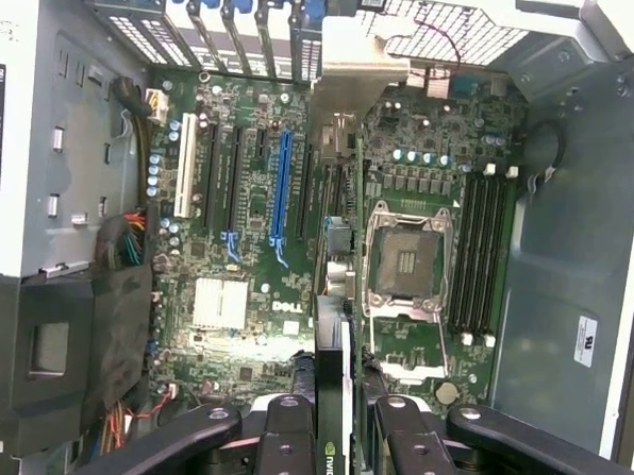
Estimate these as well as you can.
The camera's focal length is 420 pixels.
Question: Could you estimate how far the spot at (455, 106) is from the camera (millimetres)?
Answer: 364 millimetres

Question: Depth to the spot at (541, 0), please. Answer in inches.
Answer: 9.1 inches

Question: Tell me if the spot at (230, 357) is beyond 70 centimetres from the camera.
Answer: No

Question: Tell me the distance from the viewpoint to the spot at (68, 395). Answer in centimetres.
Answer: 24.1 centimetres

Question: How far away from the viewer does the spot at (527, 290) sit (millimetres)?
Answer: 343 millimetres

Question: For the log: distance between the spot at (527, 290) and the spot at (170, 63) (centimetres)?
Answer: 34.5 centimetres

